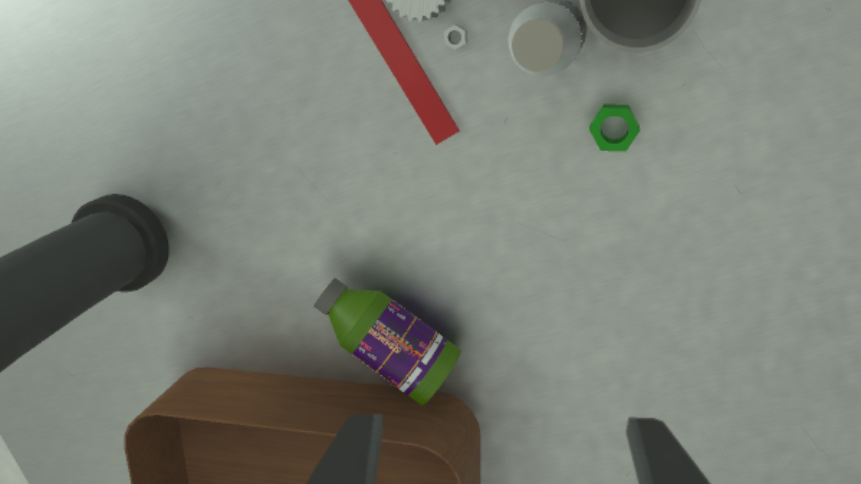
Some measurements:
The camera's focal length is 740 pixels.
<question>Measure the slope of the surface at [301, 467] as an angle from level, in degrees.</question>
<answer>0°.</answer>
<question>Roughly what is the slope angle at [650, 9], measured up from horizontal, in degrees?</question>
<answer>0°.</answer>
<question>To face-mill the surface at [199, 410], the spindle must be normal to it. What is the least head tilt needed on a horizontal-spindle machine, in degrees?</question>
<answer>1°.</answer>
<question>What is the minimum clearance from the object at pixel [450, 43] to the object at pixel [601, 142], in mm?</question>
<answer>112 millimetres.</answer>
